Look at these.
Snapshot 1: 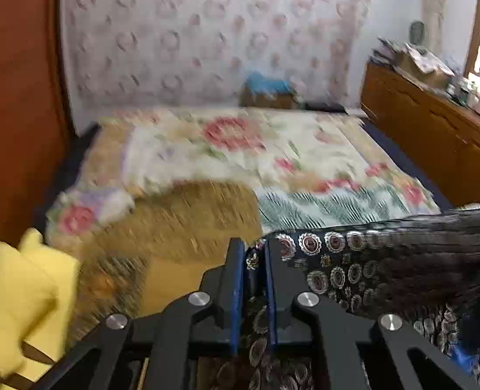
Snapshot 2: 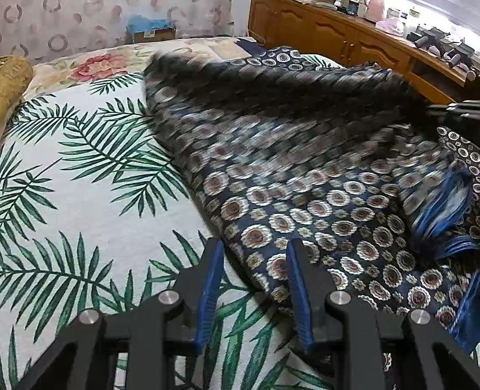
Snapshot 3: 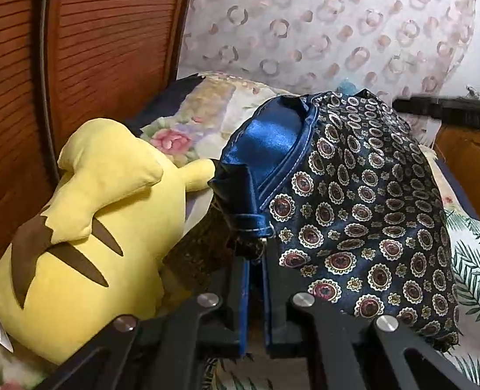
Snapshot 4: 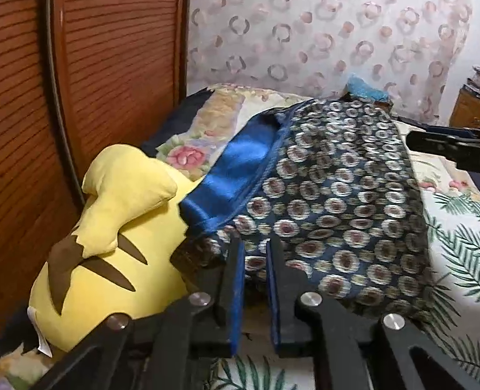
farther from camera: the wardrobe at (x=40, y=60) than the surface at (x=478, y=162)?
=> yes
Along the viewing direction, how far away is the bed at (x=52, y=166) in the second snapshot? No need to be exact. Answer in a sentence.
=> I'd estimate 205 millimeters.
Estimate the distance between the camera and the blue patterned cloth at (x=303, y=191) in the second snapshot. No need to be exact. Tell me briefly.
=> Maybe 185 millimeters.
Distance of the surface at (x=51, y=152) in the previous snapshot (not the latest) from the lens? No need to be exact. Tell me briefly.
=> Roughly 510 millimeters from the viewpoint.
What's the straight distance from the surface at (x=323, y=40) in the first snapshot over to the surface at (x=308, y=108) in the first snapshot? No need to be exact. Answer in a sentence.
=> That's roughly 555 millimeters.
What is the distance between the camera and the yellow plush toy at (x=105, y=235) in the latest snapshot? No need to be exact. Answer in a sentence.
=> The depth is 312 millimeters.
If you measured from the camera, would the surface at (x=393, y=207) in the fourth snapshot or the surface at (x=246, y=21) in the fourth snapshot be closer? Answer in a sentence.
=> The nearer one is the surface at (x=393, y=207) in the fourth snapshot.
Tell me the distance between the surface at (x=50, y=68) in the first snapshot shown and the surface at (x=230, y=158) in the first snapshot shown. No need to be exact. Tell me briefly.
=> Best guess: 792 millimeters.
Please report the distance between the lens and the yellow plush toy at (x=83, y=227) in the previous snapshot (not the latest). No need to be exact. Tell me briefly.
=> Roughly 258 millimeters from the viewpoint.
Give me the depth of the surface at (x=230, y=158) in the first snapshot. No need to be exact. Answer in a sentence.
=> It's roughly 979 millimeters from the lens.
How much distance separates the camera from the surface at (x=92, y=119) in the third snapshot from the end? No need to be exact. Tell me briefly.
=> 257 millimeters from the camera.
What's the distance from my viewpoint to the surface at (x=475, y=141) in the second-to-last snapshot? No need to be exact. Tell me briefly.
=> Somewhere near 1375 millimeters.
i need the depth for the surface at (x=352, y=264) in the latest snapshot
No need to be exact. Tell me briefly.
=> 141 millimeters.
